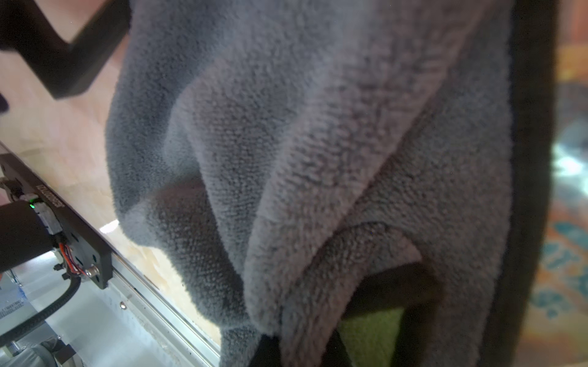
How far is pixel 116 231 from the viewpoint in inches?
7.51

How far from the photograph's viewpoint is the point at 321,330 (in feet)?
0.20

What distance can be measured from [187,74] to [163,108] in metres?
0.02

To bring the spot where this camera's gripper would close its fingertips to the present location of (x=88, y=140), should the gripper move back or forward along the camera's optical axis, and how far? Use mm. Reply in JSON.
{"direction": "forward", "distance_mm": 66}

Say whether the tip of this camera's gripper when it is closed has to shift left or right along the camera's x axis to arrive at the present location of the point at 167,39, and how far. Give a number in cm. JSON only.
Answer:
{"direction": "left", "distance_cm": 4.5}

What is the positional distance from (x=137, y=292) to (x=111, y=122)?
0.695ft

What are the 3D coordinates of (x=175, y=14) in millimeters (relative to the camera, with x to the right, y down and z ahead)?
(-40, -53, 70)

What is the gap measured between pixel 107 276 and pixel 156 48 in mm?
265

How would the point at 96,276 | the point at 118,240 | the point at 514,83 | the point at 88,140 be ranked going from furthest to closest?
the point at 96,276 > the point at 118,240 > the point at 88,140 > the point at 514,83

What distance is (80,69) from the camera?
0.08 m

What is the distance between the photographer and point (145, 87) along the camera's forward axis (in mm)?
78

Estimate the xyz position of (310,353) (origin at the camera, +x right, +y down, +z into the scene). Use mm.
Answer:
(5, 45, 57)

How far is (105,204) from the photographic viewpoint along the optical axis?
0.18m

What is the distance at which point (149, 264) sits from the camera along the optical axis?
0.604ft

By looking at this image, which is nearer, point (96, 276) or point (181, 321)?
point (181, 321)

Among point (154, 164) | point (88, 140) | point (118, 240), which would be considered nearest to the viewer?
point (154, 164)

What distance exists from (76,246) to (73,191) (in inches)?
2.33

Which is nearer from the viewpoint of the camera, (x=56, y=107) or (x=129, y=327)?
(x=56, y=107)

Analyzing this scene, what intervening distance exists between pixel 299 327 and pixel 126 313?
291 mm

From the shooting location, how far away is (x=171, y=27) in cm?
7.2

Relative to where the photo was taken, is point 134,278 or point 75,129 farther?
point 134,278

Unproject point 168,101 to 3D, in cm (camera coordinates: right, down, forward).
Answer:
(-4.8, -2.8, 8.0)

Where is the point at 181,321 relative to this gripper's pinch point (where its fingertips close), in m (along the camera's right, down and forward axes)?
(-0.107, 0.075, 0.099)

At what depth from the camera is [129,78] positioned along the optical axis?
0.08 meters

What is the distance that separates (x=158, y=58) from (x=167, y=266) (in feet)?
0.51

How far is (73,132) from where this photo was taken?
168 mm

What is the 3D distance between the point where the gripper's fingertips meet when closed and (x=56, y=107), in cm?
23.1
